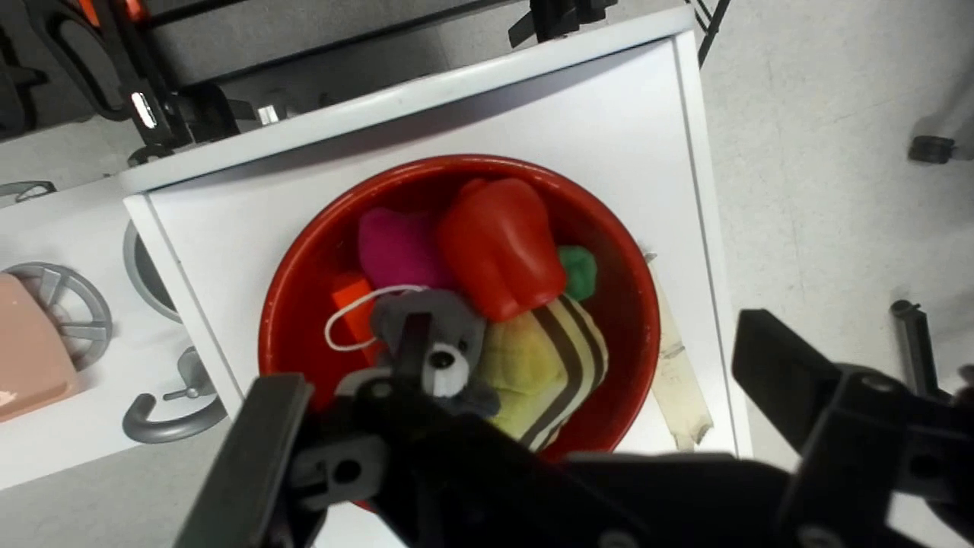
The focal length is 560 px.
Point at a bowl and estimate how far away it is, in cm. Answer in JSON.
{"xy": [631, 328], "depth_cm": 23.5}
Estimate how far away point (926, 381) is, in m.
1.245
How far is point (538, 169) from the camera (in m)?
0.204
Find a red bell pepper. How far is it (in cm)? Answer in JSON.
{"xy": [503, 248], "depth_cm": 19.0}
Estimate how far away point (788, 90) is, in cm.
104.8
